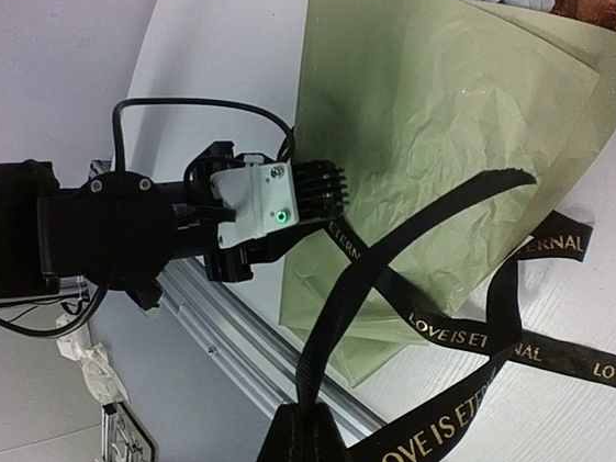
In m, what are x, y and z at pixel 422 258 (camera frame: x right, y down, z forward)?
(0.083, 0.020, 0.265)

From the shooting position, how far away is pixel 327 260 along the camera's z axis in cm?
32.6

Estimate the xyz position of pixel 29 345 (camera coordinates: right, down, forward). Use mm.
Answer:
(-1067, 441, 1133)

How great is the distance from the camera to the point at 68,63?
0.536 meters

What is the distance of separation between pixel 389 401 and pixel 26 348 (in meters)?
1.436

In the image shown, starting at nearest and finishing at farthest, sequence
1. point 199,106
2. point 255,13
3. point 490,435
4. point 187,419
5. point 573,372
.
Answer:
1. point 573,372
2. point 490,435
3. point 255,13
4. point 199,106
5. point 187,419

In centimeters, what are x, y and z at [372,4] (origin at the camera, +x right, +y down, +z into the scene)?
(4.9, -16.8, 24.4)

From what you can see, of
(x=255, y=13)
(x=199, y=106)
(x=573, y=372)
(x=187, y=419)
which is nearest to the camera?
(x=573, y=372)

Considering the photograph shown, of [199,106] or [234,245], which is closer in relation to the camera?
[234,245]

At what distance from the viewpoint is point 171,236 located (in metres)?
0.182

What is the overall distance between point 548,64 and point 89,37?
690mm

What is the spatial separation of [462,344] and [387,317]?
6.4cm

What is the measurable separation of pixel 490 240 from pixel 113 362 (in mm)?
773

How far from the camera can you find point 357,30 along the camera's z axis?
0.860ft

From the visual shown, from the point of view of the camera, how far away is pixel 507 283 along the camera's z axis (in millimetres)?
253

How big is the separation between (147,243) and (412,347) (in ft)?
0.785

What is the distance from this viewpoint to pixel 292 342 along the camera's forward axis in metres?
0.400

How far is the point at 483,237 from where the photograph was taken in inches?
9.26

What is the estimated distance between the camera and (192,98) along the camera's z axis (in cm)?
49.6

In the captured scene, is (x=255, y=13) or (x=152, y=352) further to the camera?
(x=152, y=352)

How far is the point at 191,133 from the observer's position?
1.634 feet

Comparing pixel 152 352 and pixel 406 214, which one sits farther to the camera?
pixel 152 352

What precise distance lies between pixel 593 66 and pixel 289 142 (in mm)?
252
